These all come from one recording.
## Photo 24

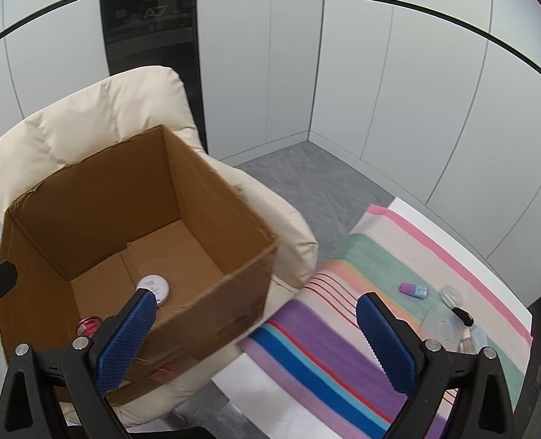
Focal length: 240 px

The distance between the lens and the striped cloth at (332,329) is 31cm.
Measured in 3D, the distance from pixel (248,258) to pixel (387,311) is 21cm.
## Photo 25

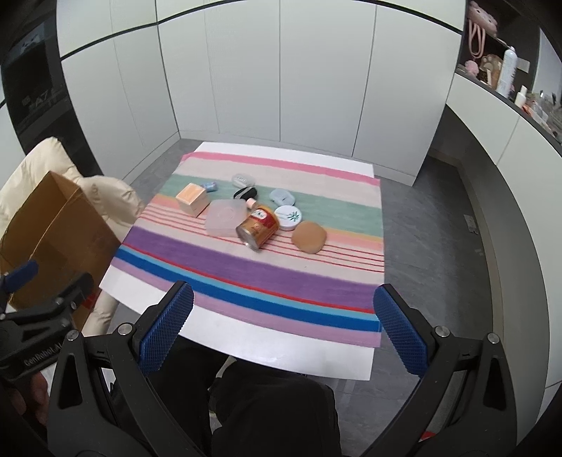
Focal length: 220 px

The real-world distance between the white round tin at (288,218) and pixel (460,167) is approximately 182cm.
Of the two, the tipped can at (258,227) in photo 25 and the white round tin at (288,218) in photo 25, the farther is the white round tin.
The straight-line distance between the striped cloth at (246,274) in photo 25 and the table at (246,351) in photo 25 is 13cm.
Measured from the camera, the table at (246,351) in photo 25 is 28cm away.
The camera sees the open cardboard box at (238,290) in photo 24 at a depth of 21cm.
